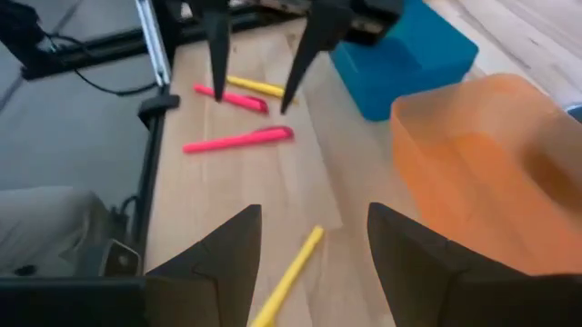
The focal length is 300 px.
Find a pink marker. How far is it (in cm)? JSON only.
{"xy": [277, 133], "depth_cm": 35.2}
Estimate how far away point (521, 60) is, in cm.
37.9
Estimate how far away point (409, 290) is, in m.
0.077
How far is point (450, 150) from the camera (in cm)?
31.1
